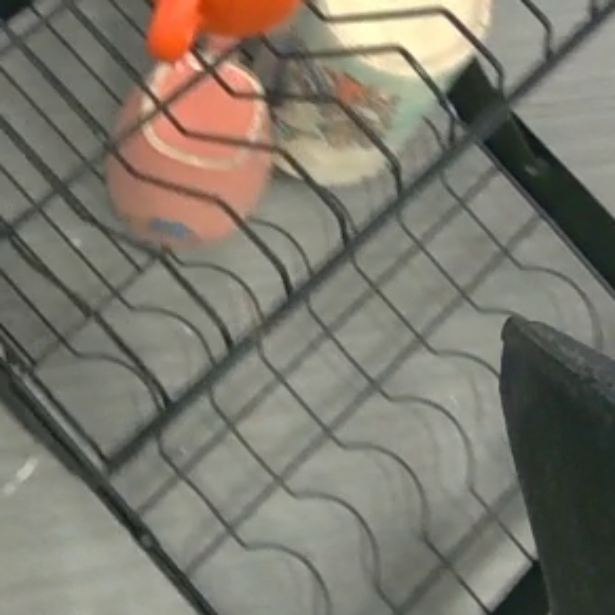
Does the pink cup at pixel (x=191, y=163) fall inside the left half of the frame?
Yes
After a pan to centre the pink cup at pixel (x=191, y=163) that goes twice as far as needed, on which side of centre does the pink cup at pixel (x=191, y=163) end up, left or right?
Right
